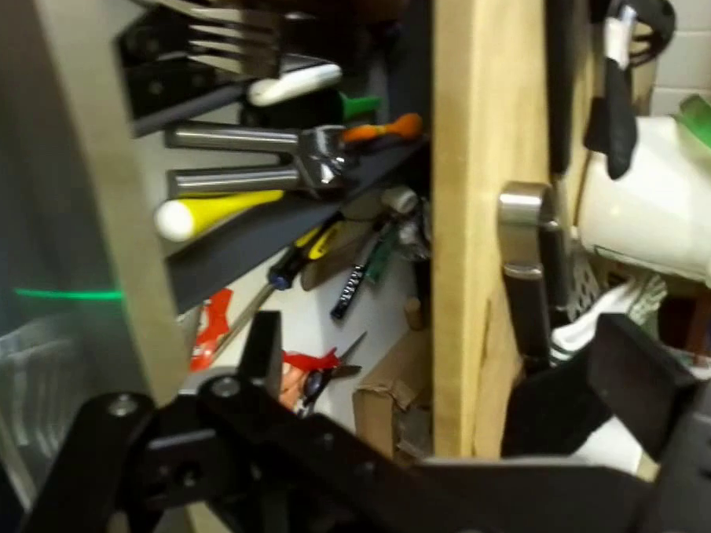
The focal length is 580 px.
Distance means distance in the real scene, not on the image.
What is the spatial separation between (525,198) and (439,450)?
0.212m

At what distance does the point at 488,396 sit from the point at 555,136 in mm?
225

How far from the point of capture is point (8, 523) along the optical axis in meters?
0.459

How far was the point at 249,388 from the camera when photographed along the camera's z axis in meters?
0.115

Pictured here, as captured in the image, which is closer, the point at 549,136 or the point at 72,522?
the point at 72,522

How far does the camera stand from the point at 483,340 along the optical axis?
434 millimetres

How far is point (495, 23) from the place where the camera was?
33.1 centimetres

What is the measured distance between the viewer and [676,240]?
601 mm

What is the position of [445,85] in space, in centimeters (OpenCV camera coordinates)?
(5.0, -10.3, 33.0)

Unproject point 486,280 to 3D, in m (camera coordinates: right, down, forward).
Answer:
(0.092, 0.010, 0.410)

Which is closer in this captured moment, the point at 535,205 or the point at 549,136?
the point at 535,205

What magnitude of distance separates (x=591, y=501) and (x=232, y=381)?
6.7 cm

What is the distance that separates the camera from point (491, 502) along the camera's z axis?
8.8 centimetres

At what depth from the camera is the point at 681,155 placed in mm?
603

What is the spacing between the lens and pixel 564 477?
9.5 cm

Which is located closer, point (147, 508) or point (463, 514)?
point (463, 514)

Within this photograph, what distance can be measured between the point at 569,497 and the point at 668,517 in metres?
0.017

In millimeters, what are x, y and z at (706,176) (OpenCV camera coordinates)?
(346, -89, 589)

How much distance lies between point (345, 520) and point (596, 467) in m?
0.045

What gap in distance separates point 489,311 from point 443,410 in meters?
0.084

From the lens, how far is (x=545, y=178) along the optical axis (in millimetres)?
506

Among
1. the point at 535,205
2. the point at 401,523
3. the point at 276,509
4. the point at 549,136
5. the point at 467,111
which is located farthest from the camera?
the point at 549,136

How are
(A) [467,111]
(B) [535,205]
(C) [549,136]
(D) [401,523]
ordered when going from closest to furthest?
1. (D) [401,523]
2. (A) [467,111]
3. (B) [535,205]
4. (C) [549,136]
